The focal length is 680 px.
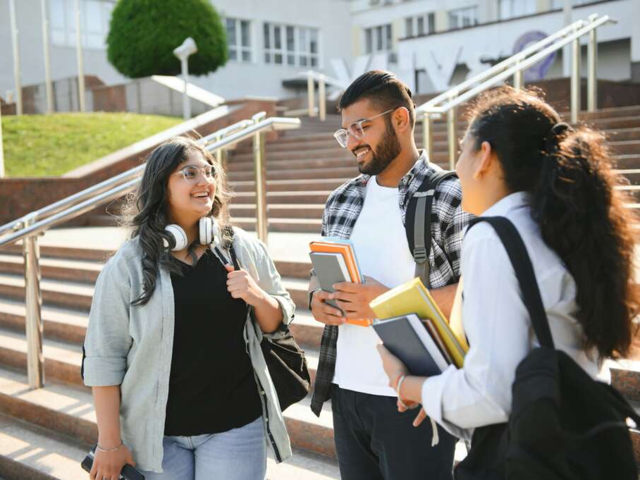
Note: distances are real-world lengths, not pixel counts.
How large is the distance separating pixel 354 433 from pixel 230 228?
95 centimetres

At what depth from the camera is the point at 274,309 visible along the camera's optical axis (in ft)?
8.49

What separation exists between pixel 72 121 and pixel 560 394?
14654mm

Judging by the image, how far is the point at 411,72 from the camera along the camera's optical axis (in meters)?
23.3

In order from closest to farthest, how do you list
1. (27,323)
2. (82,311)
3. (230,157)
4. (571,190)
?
(571,190) < (27,323) < (82,311) < (230,157)

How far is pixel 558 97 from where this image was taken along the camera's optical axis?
12194 millimetres

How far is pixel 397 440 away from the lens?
2.18 m

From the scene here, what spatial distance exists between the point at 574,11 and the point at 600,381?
23.6 meters

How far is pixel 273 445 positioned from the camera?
257 centimetres

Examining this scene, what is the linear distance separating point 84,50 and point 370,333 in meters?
29.9

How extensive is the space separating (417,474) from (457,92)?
16.6 feet

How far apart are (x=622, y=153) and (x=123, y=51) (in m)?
17.8

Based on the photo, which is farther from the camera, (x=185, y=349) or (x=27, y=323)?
(x=27, y=323)

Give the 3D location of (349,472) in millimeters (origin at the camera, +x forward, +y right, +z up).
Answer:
(2374, 104, -808)

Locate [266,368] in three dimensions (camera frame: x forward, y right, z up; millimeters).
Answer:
(2614, -207, -491)

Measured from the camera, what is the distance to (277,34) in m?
34.9

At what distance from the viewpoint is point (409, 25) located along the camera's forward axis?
3612 centimetres

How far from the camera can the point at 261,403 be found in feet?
8.54

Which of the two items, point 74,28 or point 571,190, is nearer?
point 571,190

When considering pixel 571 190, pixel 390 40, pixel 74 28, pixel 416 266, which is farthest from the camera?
pixel 390 40

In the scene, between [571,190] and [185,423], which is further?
[185,423]

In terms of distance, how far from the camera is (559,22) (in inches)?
865

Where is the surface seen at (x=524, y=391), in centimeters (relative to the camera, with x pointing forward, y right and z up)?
(141, 42, -31)
